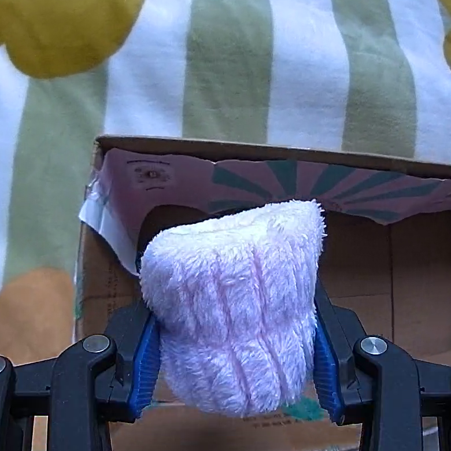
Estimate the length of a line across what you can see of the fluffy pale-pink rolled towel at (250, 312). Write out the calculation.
Actual size ~ 4.4 cm
Edges: (161, 335), (313, 297)
Apparent size = sqrt((313 - 161)**2 + (335 - 297)**2) = 157 px
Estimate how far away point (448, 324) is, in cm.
26.4
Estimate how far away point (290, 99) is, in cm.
27.1
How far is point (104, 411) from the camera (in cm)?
6.7
